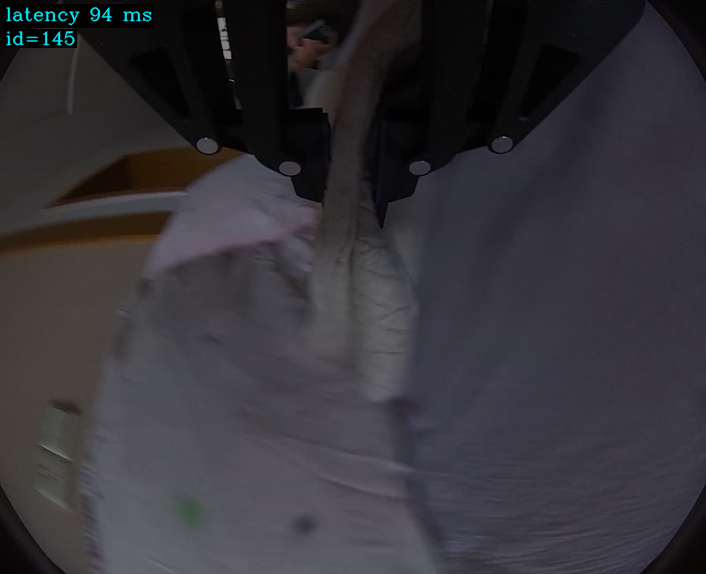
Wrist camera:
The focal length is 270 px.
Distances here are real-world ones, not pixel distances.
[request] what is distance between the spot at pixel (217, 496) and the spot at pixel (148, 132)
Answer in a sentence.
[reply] The distance of the spot at pixel (217, 496) from the spot at pixel (148, 132) is about 217.2 centimeters.
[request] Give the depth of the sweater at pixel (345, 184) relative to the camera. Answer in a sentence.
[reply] The sweater at pixel (345, 184) has a depth from the camera of 9.6 centimeters.
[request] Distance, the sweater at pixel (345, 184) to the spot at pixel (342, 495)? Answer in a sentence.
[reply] The distance of the sweater at pixel (345, 184) from the spot at pixel (342, 495) is about 15.4 centimeters.
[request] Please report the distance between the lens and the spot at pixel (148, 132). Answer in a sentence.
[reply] The spot at pixel (148, 132) has a depth from the camera of 128.4 centimeters.
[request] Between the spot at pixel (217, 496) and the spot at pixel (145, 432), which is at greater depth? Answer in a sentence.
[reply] Comparing the spot at pixel (145, 432) and the spot at pixel (217, 496), the more distant object is the spot at pixel (145, 432).
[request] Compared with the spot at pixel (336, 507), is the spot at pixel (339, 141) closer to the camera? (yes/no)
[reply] Yes.
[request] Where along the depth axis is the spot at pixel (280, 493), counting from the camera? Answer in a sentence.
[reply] The distance between the lens and the spot at pixel (280, 493) is 11.0 centimeters.
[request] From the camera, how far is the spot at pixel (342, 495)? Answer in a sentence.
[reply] From the lens, the spot at pixel (342, 495) is about 11.7 centimeters away.
